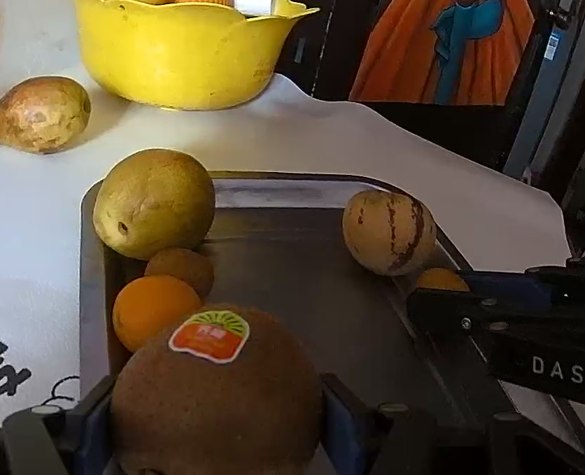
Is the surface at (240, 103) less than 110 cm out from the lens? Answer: Yes.
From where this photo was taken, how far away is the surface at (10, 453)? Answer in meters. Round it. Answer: 0.07 m.
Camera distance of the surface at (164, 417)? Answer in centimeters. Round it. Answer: 11 cm.
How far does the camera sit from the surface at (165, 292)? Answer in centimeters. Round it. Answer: 19 cm.
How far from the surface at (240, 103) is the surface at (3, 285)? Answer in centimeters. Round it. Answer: 28 cm.
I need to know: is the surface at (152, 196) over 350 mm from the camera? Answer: No.
